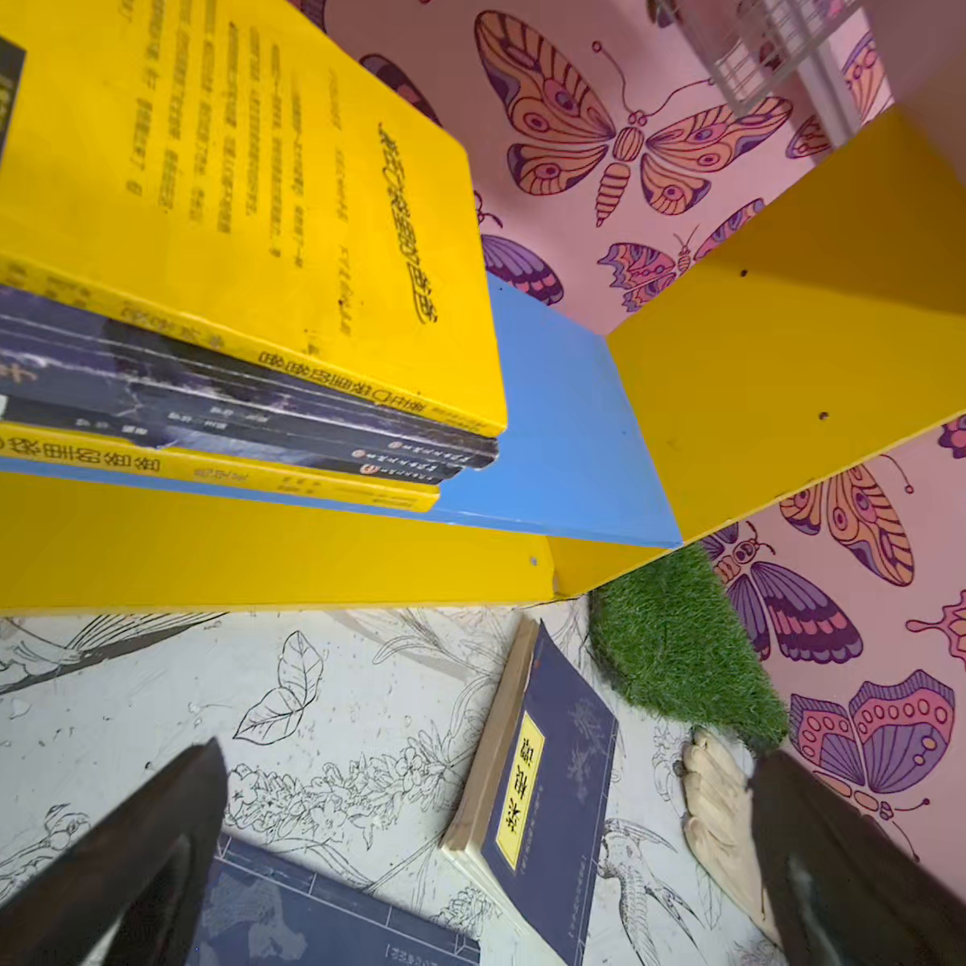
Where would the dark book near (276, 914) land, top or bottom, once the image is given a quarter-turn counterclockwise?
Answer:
bottom
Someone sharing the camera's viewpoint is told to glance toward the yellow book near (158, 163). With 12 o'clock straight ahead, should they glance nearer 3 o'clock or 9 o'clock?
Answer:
9 o'clock
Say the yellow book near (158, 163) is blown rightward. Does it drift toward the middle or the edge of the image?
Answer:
the middle
